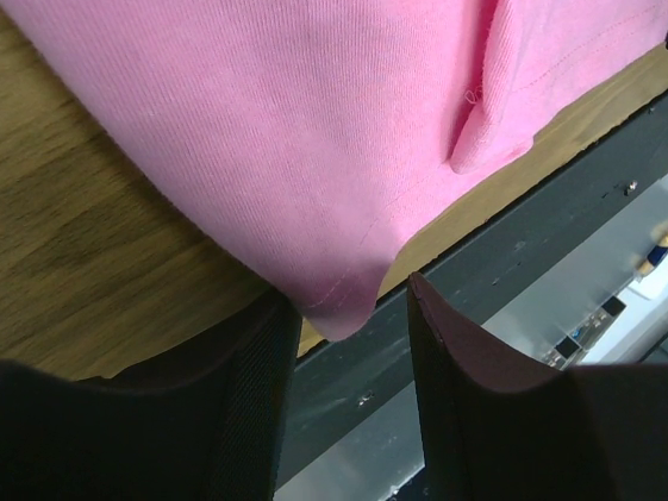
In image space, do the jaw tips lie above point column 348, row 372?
Yep
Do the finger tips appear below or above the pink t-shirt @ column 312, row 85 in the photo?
Below
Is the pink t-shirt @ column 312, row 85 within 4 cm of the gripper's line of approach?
Nope
